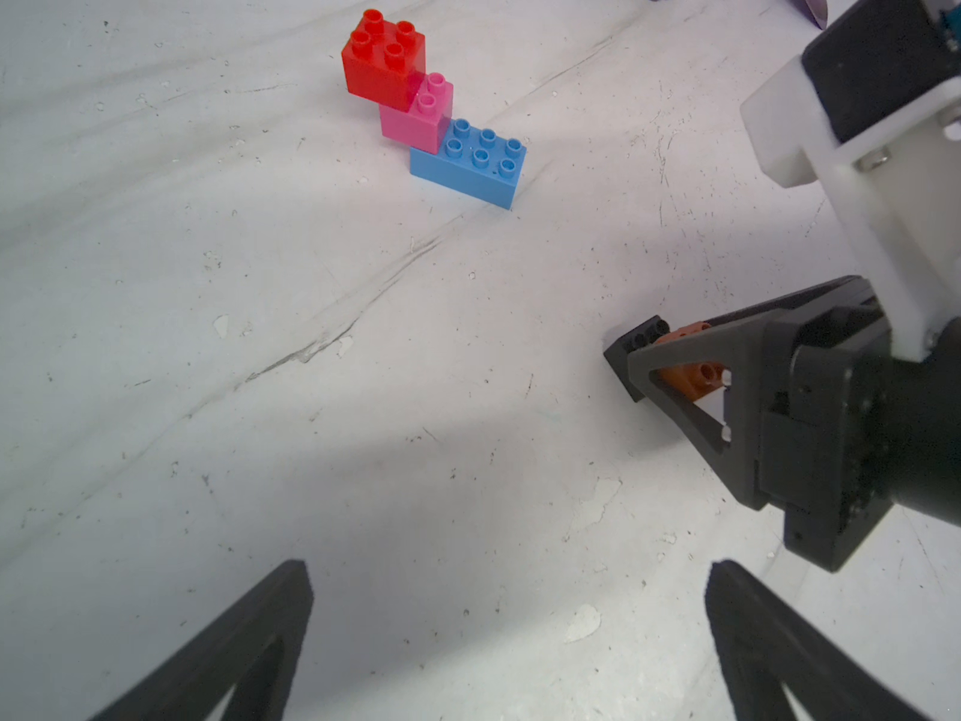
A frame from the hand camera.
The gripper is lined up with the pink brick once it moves 4.9 centimetres to the left and 9.2 centimetres up.
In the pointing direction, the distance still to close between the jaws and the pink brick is 18.0 centimetres.
